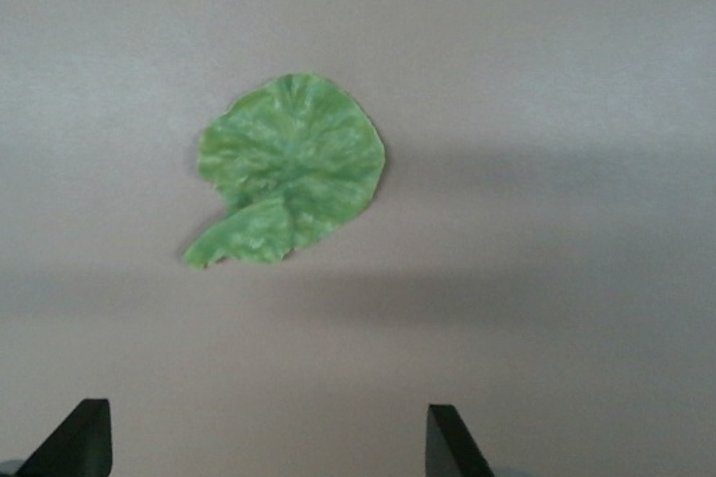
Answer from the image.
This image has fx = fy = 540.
**Question:** Which way is the lettuce at <292, 172> from the hand, and how far along each of the hand's axes? Answer in inches.
**Answer:** 0.1 to the right, then 3.2 up, then 7.6 forward

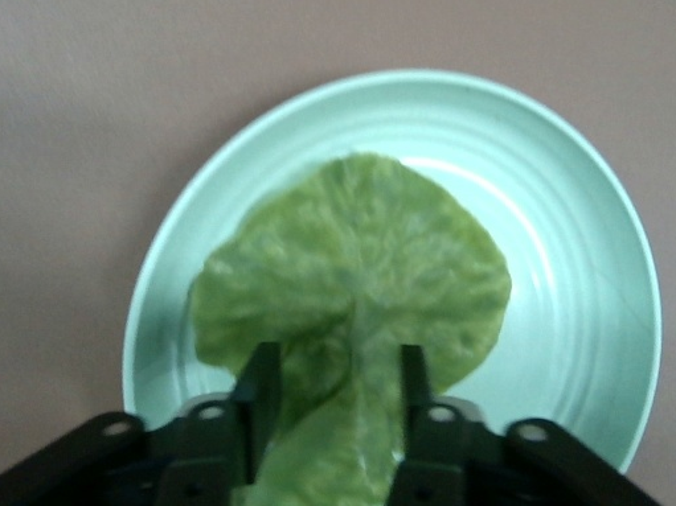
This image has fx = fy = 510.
**Question:** Which way is the lettuce at <356, 270> from the hand, and how far along each of the hand's axes? Answer in inches.
**Answer:** 0.2 to the right, then 1.3 up, then 0.8 forward

